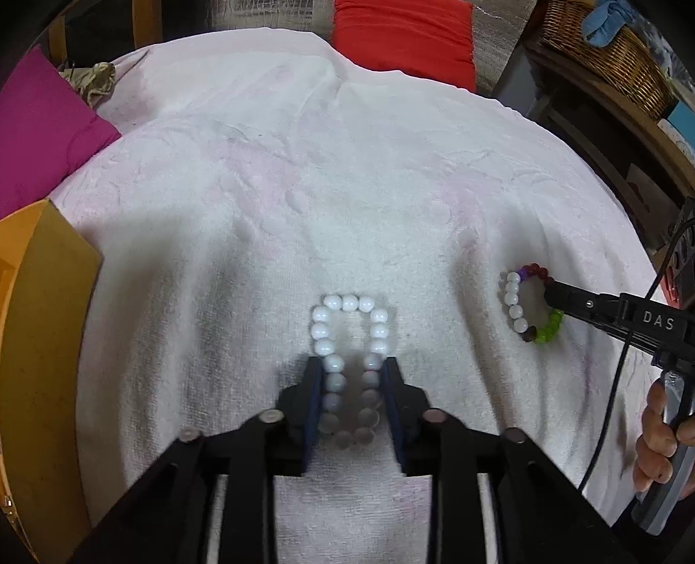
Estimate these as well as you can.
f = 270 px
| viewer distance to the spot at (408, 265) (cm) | 16 |
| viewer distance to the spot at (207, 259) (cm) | 14 |
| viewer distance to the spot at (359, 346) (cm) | 13 |
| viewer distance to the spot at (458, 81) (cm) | 53 |
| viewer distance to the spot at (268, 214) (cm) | 16 |
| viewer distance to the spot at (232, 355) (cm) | 12 |
